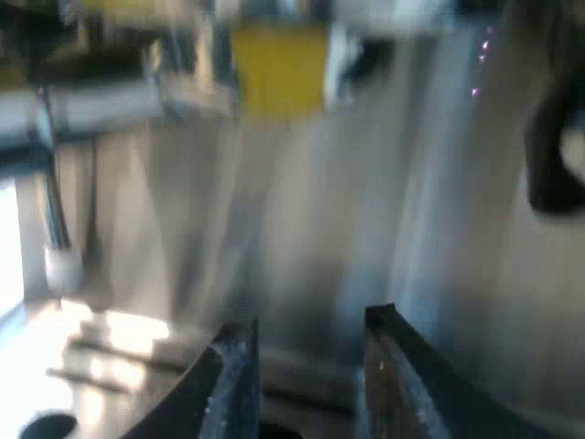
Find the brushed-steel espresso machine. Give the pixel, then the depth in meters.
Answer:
(302,238), 0.201 meters

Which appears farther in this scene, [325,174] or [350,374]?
[350,374]

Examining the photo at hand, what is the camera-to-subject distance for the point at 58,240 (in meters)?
0.213

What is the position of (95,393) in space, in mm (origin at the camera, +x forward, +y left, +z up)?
(204, 74, -59)

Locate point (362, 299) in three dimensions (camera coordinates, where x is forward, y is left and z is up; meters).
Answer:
(0.209, -0.023, -0.026)

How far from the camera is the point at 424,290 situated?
201 millimetres

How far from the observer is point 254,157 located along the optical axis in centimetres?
18.9

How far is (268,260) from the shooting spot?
20.8 cm

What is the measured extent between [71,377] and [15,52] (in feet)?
0.378

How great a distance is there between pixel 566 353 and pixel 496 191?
0.226 feet

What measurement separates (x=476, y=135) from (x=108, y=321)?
0.536ft

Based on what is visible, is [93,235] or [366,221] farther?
[93,235]

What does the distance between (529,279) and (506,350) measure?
0.104ft

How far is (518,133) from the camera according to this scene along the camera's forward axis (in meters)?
0.172

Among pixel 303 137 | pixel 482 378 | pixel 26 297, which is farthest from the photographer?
pixel 26 297

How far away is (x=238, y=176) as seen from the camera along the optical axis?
19.3 centimetres

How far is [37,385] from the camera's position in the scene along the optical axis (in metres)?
0.204

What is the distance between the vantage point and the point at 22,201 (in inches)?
8.67
